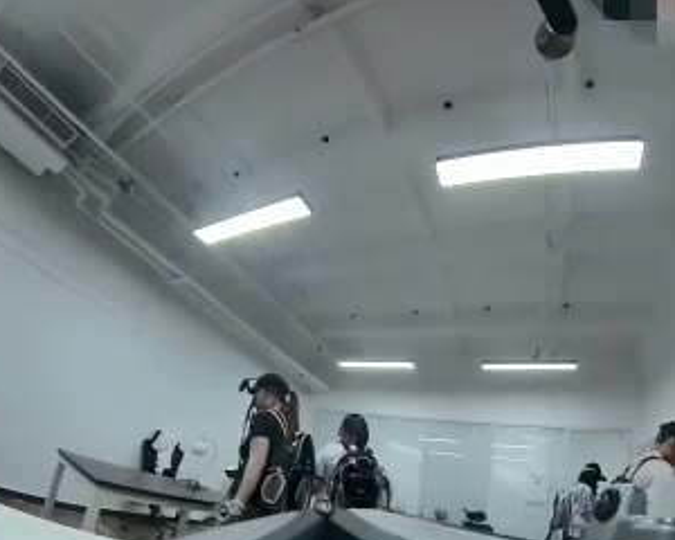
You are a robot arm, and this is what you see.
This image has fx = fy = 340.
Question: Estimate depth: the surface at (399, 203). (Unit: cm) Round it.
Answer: About 335 cm

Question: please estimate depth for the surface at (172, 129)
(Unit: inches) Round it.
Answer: About 116 in

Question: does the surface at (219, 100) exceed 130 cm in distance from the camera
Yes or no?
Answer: Yes

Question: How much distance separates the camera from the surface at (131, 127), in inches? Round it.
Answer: About 112 in

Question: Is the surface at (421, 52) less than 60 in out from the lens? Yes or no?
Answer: No

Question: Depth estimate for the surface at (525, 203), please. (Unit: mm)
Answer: About 2984 mm

